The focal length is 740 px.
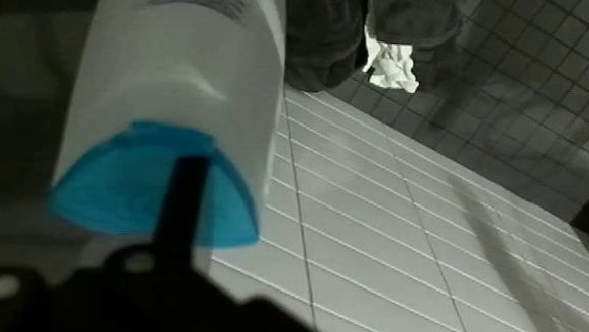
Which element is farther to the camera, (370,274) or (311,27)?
(311,27)

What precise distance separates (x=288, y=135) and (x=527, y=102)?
59.8 cm

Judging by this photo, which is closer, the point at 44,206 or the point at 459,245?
the point at 44,206

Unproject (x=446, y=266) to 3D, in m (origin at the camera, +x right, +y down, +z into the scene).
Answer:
(0.222, 0.147, 1.112)

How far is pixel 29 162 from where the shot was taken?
1.281ft

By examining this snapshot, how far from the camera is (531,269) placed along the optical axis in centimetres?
131.6

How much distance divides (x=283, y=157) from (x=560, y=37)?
0.689 m

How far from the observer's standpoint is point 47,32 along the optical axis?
35.6 centimetres

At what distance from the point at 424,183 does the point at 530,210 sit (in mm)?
365

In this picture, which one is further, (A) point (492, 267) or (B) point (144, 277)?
(A) point (492, 267)

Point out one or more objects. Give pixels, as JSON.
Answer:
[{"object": "blue cap", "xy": [100, 187]}]

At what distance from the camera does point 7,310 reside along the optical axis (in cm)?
10.1

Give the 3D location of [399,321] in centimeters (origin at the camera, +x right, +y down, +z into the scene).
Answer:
(12.3, 18.2, 89.5)

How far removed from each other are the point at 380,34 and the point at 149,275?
125.9 cm

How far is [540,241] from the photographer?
1.480m

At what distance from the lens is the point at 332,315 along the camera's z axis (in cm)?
82.3

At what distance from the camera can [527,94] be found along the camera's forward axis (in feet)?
4.988

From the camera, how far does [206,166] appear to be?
149mm
